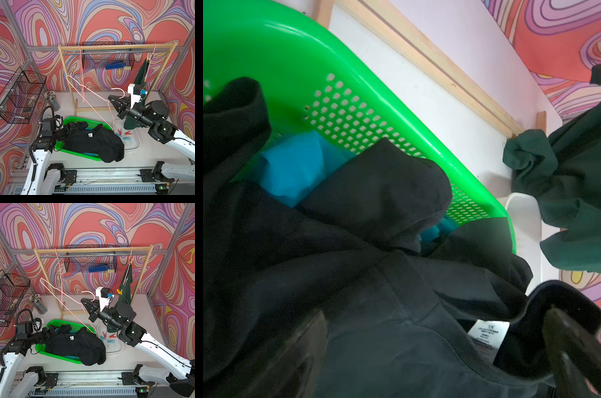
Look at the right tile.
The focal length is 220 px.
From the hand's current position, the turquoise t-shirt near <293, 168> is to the left.
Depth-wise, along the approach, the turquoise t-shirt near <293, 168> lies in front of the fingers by 0.09 m.
